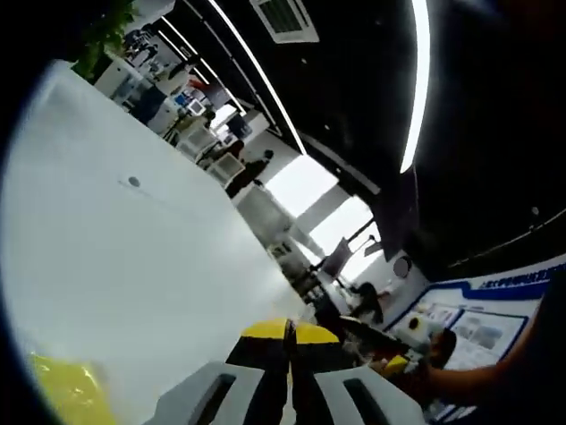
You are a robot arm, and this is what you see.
Query: What's the depth to point (276, 106) in metres? Format: JSON
Result: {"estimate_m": 4.96}
Query: What distance is there between point (276, 106) and point (280, 168) in metres? Format: JSON
Result: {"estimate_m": 2.04}
Query: Need depth of point (299, 198) from the camera. (in metres) Format: JSON
Result: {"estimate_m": 5.52}
Query: Distance of point (280, 168) from the lens in metres? Format: JSON
Result: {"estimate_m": 6.04}
Query: Please report the distance between the lens and point (411, 324). (in metres) Format: JSON
Result: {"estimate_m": 0.24}
Query: Depth of point (310, 211) from the viewer in metres? Format: JSON
Result: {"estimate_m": 5.29}
Query: distance from camera to point (148, 266) in metres? Format: JSON
Result: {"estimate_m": 0.24}
Query: Where along the depth axis is point (205, 345), counting from the camera in metres? Format: JSON
Result: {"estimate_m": 0.21}
